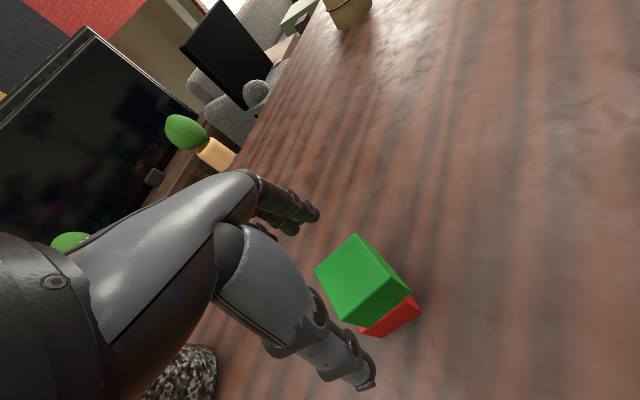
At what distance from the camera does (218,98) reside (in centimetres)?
171.6

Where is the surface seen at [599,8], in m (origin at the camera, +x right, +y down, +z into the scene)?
(0.330, -0.226, 0.286)

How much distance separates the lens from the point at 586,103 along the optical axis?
0.244m

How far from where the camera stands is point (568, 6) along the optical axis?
310mm

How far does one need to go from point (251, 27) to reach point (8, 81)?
163.2 centimetres

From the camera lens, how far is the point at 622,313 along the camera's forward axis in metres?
0.168

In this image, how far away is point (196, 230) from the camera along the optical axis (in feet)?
0.239

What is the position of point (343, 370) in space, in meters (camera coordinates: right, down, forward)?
(0.011, 0.079, 0.112)

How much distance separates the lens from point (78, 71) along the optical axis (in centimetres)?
149.9

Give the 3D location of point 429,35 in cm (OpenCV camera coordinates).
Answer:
(20.1, -30.2, 44.4)

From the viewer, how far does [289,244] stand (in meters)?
0.385

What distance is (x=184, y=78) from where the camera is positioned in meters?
3.290

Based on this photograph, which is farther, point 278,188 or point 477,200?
point 477,200

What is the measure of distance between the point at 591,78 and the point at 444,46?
21.5cm

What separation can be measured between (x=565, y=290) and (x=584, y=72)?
0.782 feet

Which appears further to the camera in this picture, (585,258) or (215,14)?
(215,14)

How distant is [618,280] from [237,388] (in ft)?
1.299

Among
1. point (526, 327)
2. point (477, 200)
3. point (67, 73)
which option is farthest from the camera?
point (67, 73)

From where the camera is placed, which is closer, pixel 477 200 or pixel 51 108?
pixel 477 200

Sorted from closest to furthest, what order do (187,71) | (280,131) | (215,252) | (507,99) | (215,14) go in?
(215,252) → (507,99) → (280,131) → (215,14) → (187,71)

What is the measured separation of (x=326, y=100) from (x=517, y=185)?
0.406 meters

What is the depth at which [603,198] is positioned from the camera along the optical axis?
203 millimetres

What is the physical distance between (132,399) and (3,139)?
6.799 ft
